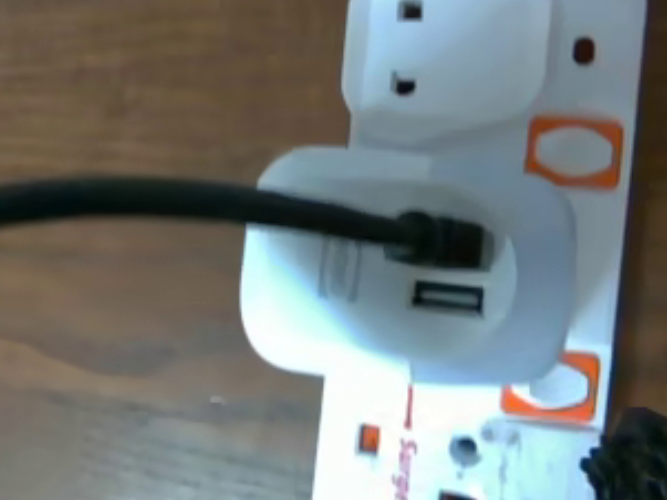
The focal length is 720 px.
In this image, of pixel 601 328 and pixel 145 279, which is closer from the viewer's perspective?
pixel 601 328

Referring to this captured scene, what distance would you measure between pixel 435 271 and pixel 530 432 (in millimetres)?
56

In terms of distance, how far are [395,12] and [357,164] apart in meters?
0.050

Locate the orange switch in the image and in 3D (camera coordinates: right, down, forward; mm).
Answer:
(575, 153), at (55, -23, 178)

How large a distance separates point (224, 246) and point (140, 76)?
0.064m

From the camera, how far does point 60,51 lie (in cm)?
23.6

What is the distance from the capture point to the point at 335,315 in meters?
0.154

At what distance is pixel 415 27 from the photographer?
0.180 m

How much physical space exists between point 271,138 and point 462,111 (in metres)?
0.064

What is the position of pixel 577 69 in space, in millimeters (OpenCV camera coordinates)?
(55, -42, 177)

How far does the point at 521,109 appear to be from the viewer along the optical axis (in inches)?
6.93

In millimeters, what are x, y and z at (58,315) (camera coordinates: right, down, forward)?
(-93, 22, 234)

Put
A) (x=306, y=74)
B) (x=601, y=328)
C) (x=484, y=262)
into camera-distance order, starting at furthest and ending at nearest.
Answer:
(x=306, y=74) → (x=601, y=328) → (x=484, y=262)

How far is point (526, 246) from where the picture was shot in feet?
0.482

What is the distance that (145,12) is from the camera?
229mm

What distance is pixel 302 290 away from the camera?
156 mm

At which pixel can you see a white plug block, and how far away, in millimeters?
(399, 286), 150 millimeters

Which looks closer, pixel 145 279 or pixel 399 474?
pixel 399 474

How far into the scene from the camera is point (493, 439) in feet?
0.589
